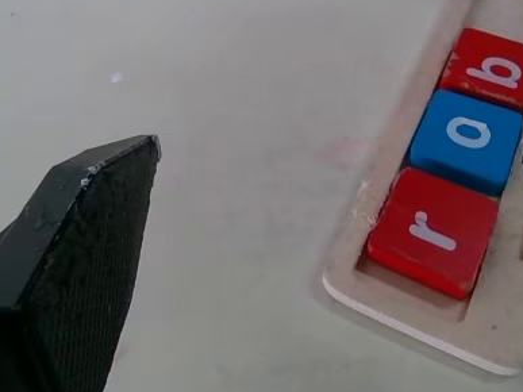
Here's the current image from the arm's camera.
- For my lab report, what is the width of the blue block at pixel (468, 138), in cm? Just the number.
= 3.2
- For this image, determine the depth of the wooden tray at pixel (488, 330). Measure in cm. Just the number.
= 14.4
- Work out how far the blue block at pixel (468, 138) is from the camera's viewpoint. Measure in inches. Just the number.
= 7.0
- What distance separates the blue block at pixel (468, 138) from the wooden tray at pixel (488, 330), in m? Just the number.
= 0.062
